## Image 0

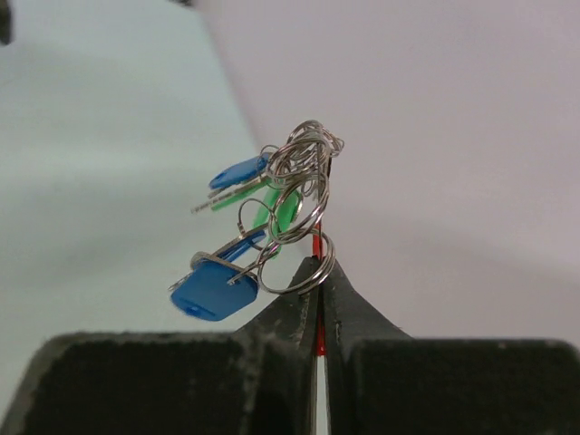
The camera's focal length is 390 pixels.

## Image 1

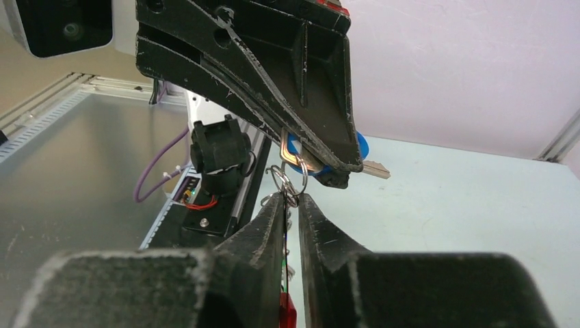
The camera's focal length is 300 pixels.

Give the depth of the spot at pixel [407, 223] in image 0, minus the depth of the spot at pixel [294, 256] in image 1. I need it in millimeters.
146 millimetres
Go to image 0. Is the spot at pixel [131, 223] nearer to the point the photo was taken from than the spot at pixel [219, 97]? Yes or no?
Yes
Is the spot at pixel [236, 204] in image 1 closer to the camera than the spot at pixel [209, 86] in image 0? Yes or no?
Yes
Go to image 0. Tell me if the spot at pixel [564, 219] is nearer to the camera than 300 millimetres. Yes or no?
No
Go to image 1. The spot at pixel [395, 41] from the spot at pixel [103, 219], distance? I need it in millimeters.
About 653 millimetres
